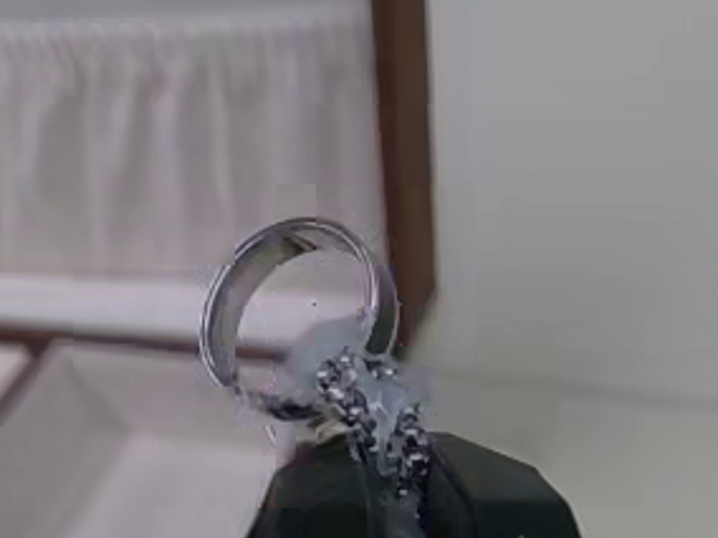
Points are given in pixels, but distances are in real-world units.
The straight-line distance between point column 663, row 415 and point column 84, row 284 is 144 millimeters.
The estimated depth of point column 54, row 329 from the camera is 213 millimeters.
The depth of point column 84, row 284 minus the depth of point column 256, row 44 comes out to 35 millimeters.
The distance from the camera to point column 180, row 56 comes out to 203 millimeters.
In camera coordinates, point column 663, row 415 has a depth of 245 millimeters.
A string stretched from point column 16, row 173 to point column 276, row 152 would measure 66 millimeters.
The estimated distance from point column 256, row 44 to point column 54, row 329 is 75 millimeters.
